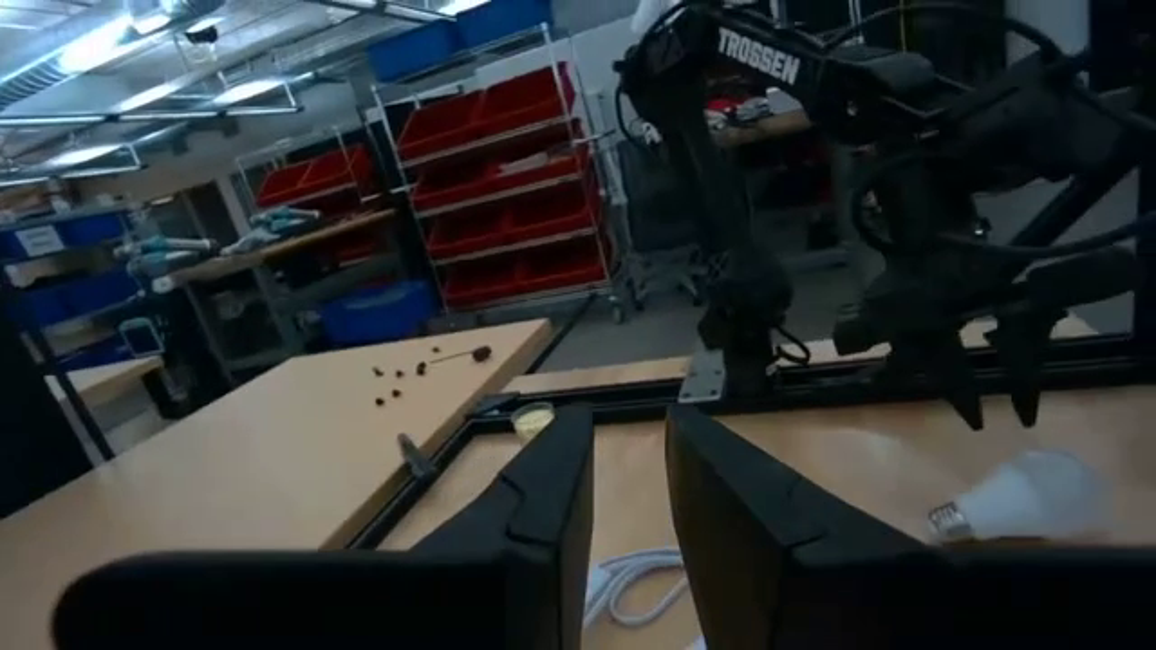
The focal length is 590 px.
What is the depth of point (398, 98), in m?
3.57
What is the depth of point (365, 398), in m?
1.02
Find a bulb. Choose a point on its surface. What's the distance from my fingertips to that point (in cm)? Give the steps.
Where the fingertips would meet: at (636, 431), depth ≈ 11.0 cm
Bulb: at (1041, 497), depth ≈ 37.9 cm
Ahead = object depth - fingertip depth = 37.9 - 11.0 = 26.9 cm
Right of the fingertips ≈ 29.0 cm
Down from the fingertips ≈ 9.1 cm
Total distance = √(ahead² + right² + down²) = √(26.9² + 29.0² + 9.1²) = 40.6 cm
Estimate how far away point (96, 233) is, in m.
4.25
